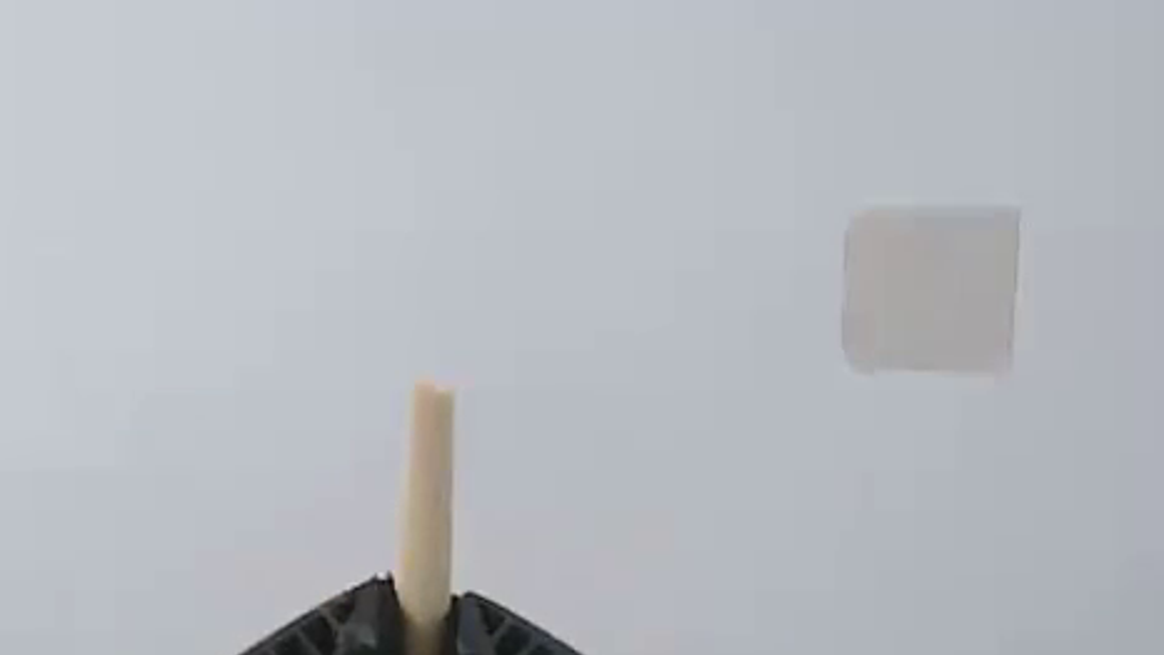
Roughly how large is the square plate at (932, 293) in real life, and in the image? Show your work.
True span ≈ 6.0 cm
Edges: (931, 206), (931, 371)
Apparent span = 371 − 206 = 165 px
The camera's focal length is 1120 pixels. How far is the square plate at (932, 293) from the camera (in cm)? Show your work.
Distance = focal length × true span / apparent span = 1120 × 6.0 / 165 = 40.7 cm
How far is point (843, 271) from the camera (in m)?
0.423
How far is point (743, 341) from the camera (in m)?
0.441
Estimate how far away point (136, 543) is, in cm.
55.2
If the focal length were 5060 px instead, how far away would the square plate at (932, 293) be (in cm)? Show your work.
Distance = focal length × true span / apparent span = 5060 × 6.0 / 165 = 184.0 cm
